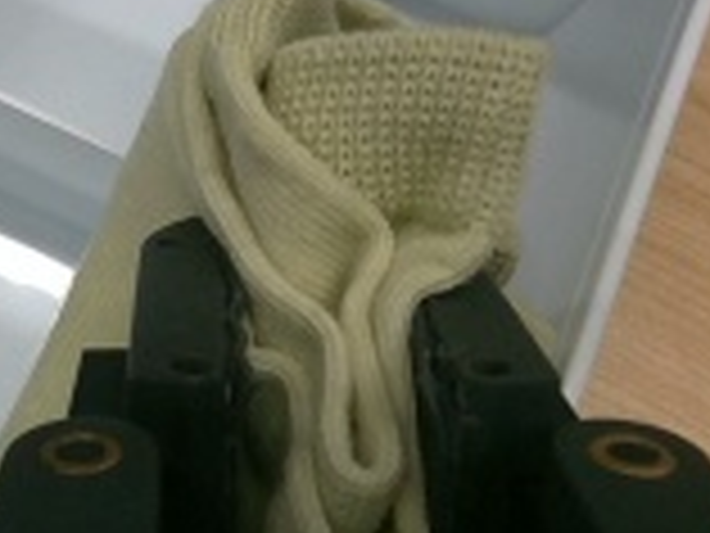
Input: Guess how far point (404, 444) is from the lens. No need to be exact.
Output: I'd estimate 9 centimeters.
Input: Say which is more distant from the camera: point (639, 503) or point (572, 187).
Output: Probably point (572, 187).
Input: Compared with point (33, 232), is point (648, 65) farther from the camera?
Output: No.
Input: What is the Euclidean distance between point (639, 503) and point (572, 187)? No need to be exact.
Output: Around 9 centimeters, point to point.
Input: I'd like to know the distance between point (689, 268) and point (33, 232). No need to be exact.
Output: Straight line: 13 centimeters.
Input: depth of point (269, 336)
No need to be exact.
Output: The camera is 9 centimeters from point (269, 336).
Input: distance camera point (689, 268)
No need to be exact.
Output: About 21 centimeters from the camera.
